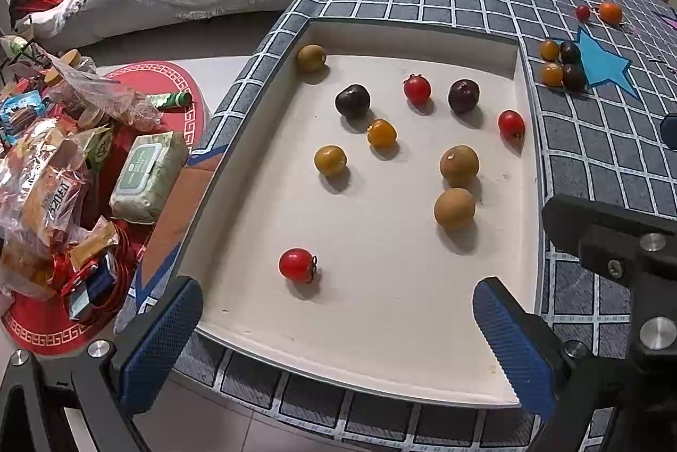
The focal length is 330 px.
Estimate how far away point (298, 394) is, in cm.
16.2
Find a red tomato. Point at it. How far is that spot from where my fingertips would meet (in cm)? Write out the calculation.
Where the fingertips would meet: at (337, 270), depth ≈ 13.1 cm
Red tomato: at (297, 263), depth ≈ 18.9 cm
Ahead = object depth - fingertip depth = 18.9 - 13.1 = 5.8 cm
Right of the fingertips ≈ -2.4 cm
Down from the fingertips ≈ 1.2 cm
Straight-line distance = sqrt(ahead^2 + right^2 + down^2) = sqrt(5.8^2 + (-2.4)^2 + 1.2^2) = 6.4 cm
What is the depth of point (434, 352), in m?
0.166
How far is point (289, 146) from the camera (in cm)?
25.7
